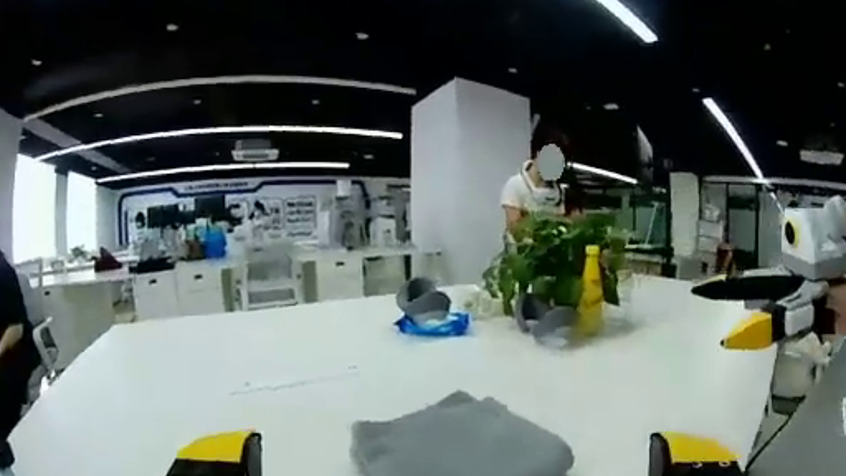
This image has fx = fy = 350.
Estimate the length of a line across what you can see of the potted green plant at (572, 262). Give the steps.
Real span ≈ 34.6 cm
Endpoints: (491, 265), (621, 261)
Apparent span = √((621 − 491)² + (265 − 261)²) = 130 px
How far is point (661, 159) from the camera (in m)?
1.93
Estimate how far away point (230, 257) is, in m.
2.77
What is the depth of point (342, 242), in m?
3.50
